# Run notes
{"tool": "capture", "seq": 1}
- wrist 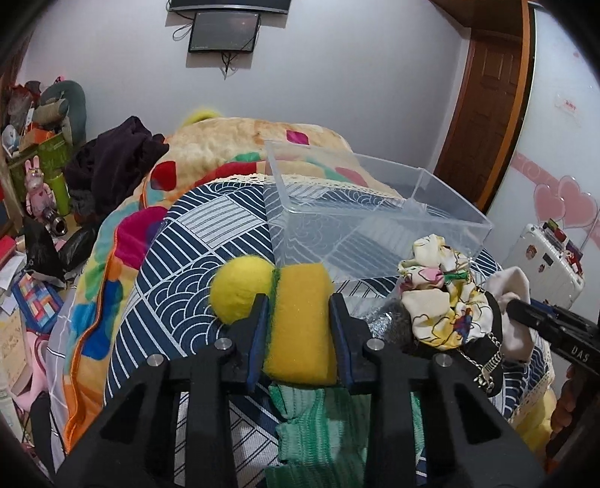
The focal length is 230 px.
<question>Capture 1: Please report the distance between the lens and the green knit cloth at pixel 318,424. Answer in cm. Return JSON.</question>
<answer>{"estimate_cm": 8.3}</answer>
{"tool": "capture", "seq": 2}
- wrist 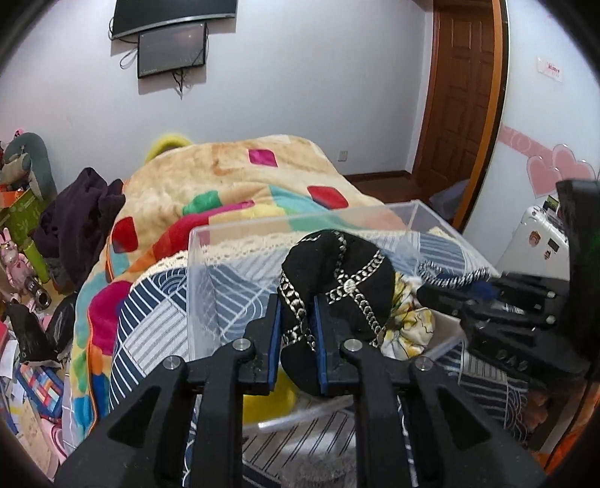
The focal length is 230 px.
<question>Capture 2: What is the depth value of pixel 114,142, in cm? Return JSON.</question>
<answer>{"estimate_cm": 94.1}</answer>
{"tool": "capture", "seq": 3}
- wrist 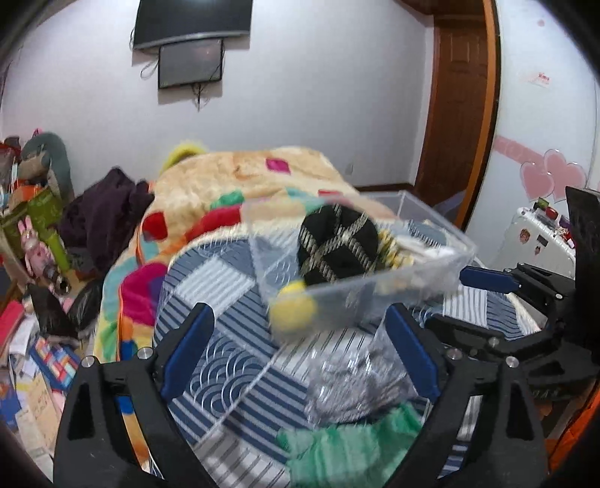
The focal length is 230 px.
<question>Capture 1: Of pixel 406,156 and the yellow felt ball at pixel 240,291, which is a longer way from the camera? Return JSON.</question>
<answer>{"estimate": "pixel 406,156"}</answer>
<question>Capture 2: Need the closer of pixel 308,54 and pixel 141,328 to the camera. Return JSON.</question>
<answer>{"estimate": "pixel 141,328"}</answer>
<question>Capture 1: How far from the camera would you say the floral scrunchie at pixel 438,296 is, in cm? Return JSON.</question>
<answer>{"estimate_cm": 10.5}</answer>
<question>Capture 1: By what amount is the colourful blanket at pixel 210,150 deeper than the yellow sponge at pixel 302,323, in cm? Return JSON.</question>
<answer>{"estimate_cm": 48.9}</answer>
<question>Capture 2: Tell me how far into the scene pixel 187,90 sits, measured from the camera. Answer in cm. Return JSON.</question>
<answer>{"estimate_cm": 99.9}</answer>
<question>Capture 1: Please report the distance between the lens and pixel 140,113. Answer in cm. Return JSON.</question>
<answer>{"estimate_cm": 103.4}</answer>
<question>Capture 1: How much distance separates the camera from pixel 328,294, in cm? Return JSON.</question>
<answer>{"estimate_cm": 11.5}</answer>
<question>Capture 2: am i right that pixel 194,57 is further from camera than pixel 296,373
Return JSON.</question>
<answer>{"estimate": true}</answer>
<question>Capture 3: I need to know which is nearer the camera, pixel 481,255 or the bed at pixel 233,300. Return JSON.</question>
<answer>{"estimate": "bed at pixel 233,300"}</answer>
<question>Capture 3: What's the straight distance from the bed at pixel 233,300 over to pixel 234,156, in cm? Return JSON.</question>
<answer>{"estimate_cm": 66.5}</answer>
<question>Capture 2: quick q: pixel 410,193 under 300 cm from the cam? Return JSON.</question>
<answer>{"estimate": true}</answer>
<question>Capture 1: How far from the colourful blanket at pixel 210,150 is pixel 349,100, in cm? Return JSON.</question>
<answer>{"estimate_cm": 131.5}</answer>
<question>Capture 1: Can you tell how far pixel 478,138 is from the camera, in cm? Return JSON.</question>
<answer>{"estimate_cm": 143.3}</answer>
